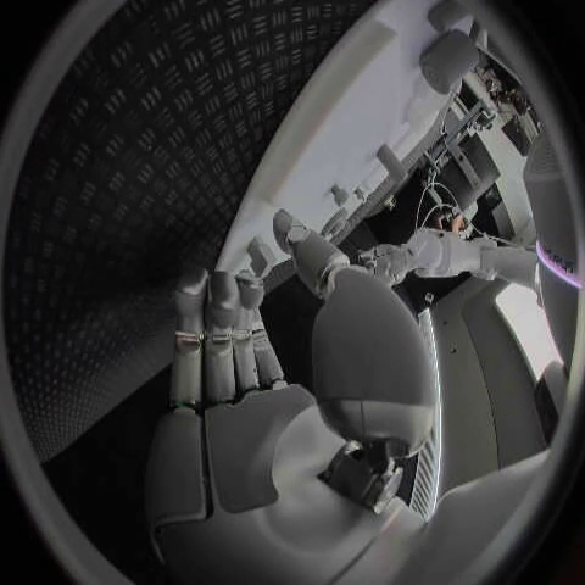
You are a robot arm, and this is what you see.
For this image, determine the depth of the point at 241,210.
0.102 m
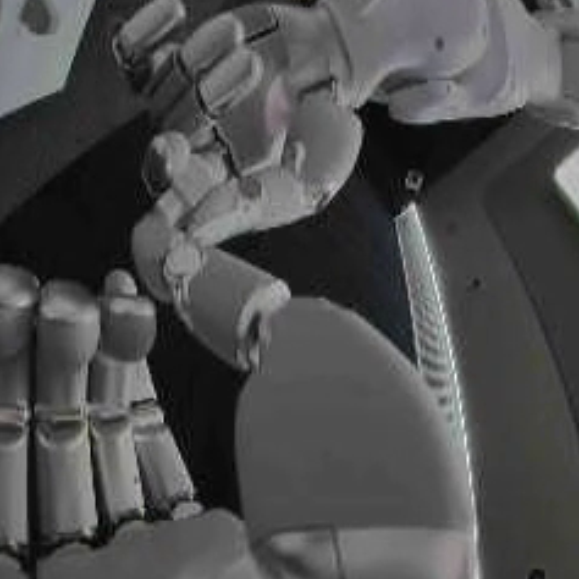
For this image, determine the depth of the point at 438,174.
2.747 m
